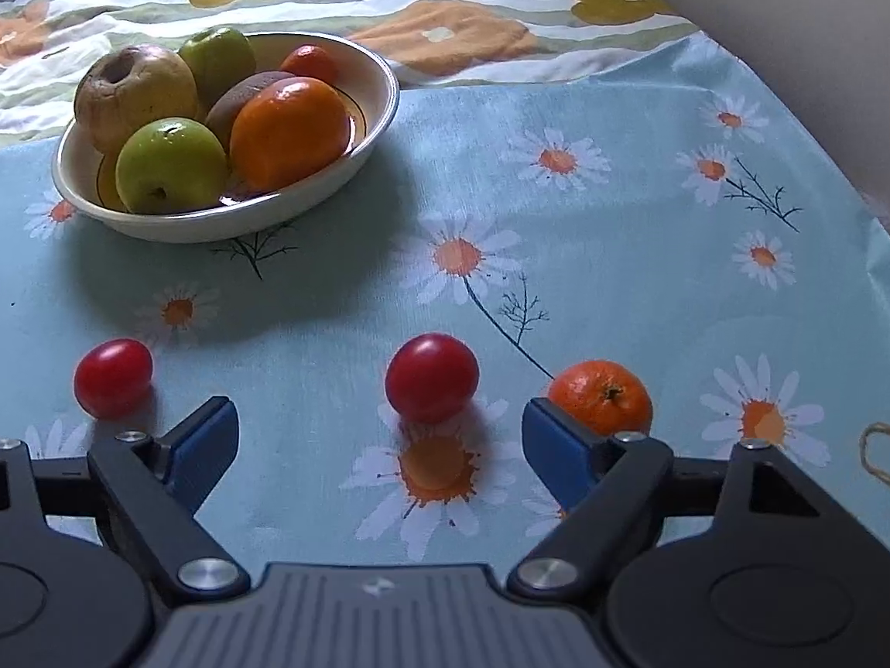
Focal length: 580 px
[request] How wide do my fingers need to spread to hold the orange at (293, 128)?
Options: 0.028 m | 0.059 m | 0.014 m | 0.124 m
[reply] 0.059 m
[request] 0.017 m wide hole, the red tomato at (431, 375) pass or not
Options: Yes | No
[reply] No
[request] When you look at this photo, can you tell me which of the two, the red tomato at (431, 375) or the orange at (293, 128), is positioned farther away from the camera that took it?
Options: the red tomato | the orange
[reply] the orange
